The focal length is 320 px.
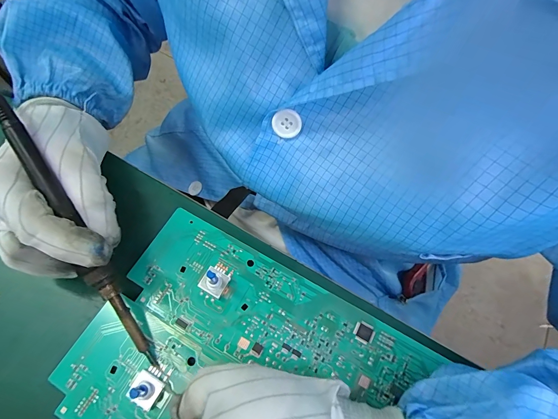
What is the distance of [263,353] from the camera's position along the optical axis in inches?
8.84

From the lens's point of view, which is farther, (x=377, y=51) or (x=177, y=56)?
(x=177, y=56)

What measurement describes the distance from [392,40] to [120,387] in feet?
0.858

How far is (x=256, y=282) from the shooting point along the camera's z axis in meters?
0.245

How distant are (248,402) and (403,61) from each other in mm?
181

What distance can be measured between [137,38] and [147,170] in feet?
0.583

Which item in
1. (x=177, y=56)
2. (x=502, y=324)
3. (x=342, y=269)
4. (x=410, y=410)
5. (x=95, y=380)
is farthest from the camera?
(x=502, y=324)

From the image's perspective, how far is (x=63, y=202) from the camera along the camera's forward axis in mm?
191

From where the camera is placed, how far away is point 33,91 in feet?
0.733

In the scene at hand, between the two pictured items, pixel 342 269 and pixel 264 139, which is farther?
pixel 342 269

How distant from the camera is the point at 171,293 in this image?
0.235 meters

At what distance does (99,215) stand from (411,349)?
23.7cm

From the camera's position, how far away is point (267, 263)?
25.2cm

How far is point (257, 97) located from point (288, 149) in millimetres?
41

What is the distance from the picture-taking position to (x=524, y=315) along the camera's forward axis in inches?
41.55

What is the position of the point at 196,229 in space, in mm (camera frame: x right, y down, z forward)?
(-70, 17, 258)

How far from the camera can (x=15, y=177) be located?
18.1 centimetres

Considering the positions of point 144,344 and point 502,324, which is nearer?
point 144,344

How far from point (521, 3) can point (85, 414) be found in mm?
316

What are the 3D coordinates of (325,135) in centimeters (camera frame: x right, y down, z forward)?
(2.9, -4.8, 20.8)

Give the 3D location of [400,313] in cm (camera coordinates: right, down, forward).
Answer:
(15.3, 13.2, 41.9)

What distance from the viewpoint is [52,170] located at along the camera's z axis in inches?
7.54

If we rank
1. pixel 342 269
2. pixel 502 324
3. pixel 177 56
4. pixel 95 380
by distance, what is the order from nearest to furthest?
pixel 95 380 < pixel 177 56 < pixel 342 269 < pixel 502 324
